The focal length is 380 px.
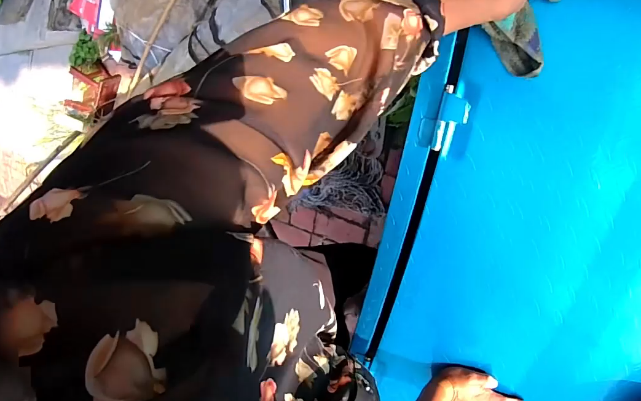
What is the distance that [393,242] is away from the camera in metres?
0.583

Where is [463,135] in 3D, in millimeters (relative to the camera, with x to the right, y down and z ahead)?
(185, -88, 468)

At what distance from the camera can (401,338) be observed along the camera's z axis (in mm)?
619

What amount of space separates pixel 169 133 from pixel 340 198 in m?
1.092

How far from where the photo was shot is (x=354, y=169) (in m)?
1.184

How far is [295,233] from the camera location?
1.437 m

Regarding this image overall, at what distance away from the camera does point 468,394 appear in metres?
0.542

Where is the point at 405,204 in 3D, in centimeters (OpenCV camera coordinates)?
(12.6, 0.5, 55.5)

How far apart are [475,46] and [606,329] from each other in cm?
44.8

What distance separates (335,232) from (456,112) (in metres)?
0.896

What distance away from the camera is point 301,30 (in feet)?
0.769

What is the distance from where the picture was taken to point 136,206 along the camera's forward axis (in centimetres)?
11.5

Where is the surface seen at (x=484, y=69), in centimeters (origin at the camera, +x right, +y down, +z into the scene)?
(20.5, -17.1, 42.7)

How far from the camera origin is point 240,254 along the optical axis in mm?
133

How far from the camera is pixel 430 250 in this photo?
1.769 ft
